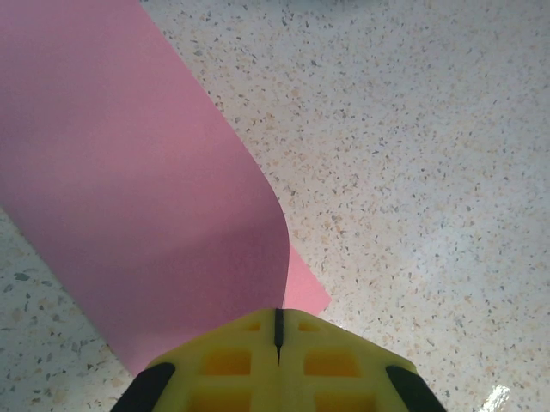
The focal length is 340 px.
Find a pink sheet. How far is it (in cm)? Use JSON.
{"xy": [131, 184], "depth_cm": 15.6}
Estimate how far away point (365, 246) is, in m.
0.195
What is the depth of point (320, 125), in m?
0.202
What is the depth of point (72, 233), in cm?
14.4
